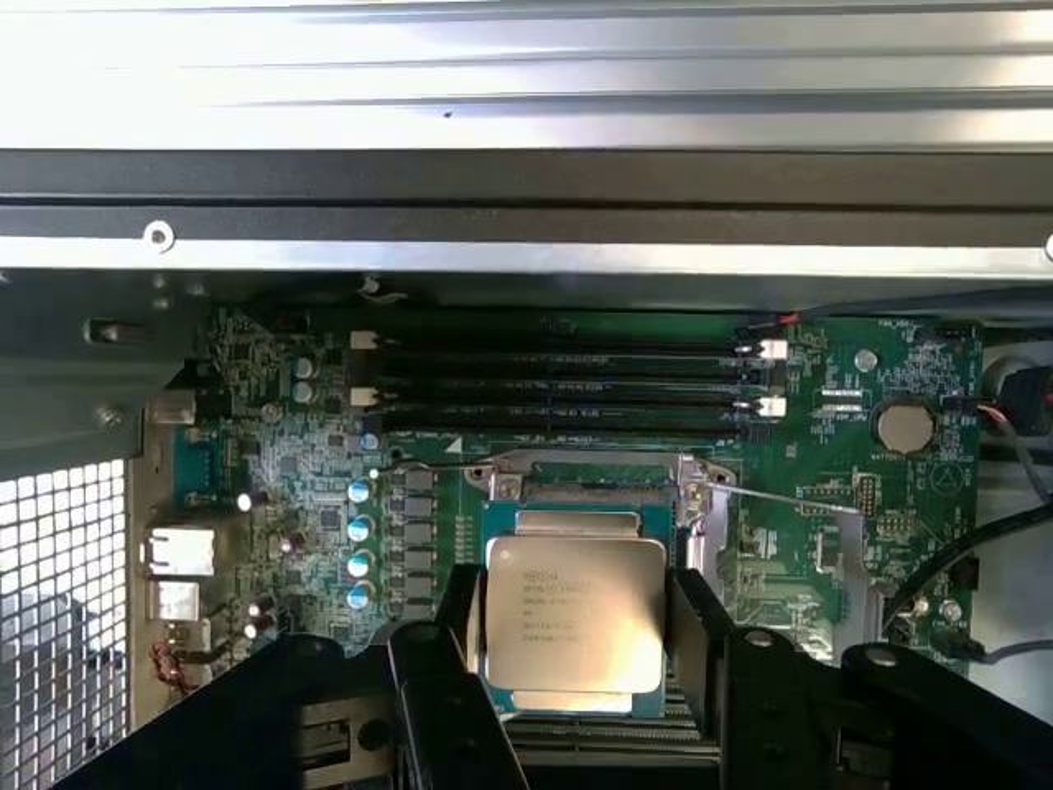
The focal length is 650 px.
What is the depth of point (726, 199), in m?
0.10
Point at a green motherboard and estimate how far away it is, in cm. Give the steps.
Position in the image: (359, 415)
Edges: (176, 474), (975, 489)
Apparent span = √((975 − 176)² + (489 − 474)²) = 799 px
True span ≈ 30.8 cm
Distance = focal length × true span / apparent span = 650 × 30.8 / 799 = 25.1 cm
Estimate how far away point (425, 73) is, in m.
0.27
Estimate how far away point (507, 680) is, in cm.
13.7
